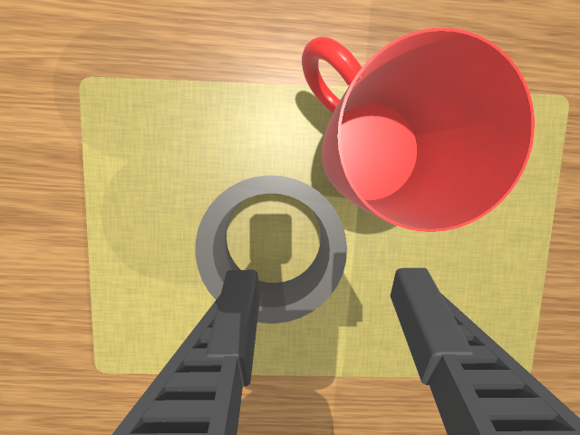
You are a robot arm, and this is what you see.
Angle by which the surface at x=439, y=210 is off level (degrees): 88
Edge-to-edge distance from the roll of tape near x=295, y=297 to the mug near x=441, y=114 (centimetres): 0.9
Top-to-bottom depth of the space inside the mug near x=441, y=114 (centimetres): 10.2
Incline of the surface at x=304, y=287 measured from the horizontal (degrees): 90
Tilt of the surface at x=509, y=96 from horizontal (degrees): 90
